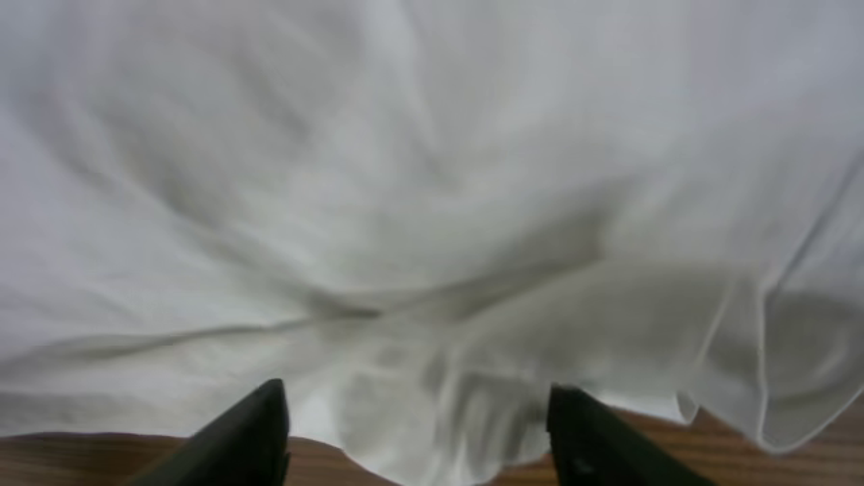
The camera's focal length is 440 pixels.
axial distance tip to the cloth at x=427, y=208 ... 0.04 m
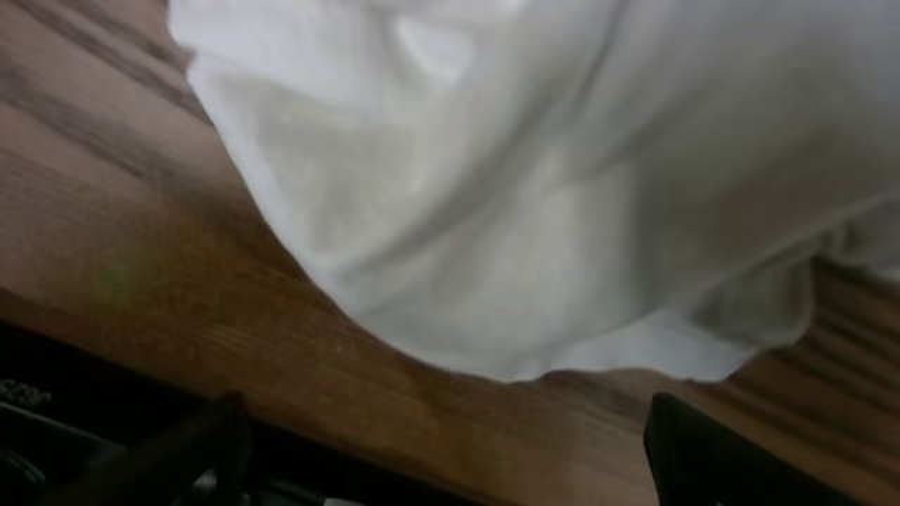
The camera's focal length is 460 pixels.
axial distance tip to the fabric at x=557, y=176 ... 0.03 m
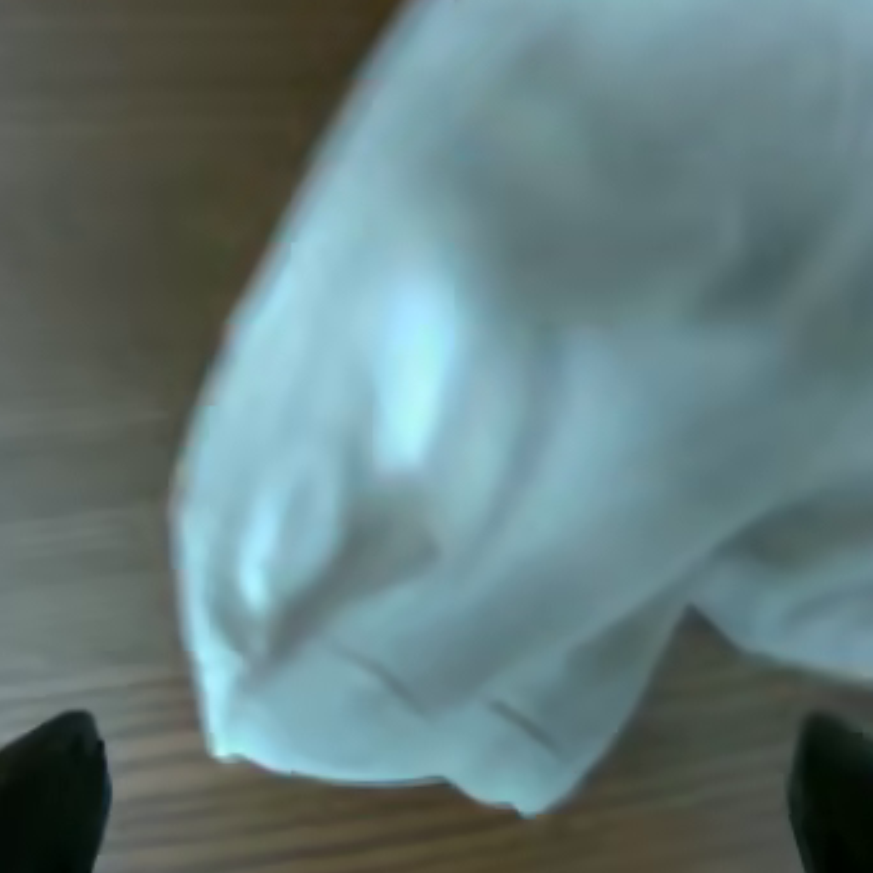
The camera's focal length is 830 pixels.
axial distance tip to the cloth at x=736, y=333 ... 0.09 m
